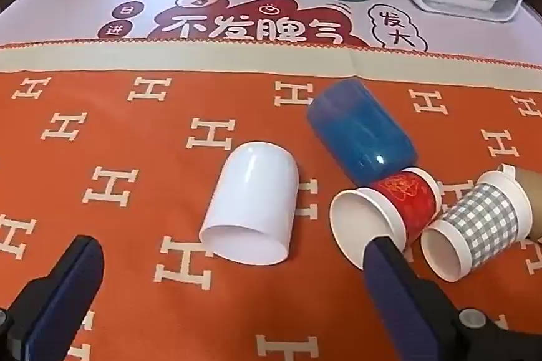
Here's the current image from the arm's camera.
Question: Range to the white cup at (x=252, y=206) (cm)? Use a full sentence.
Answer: The camera is separated from the white cup at (x=252, y=206) by 28.6 cm.

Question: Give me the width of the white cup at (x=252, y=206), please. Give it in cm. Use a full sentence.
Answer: A gripper closing on the white cup at (x=252, y=206) needs an opening of about 6.8 cm.

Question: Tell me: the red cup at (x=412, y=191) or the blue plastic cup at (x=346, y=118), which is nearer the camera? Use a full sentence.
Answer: Between the red cup at (x=412, y=191) and the blue plastic cup at (x=346, y=118), the one closer to the camera is the red cup.

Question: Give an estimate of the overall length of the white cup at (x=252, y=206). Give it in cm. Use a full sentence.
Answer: In real life, the white cup at (x=252, y=206) is about 10.4 cm long.

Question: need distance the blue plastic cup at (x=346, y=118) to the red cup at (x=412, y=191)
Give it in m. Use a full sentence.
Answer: The distance from the blue plastic cup at (x=346, y=118) to the red cup at (x=412, y=191) is 0.100 m.

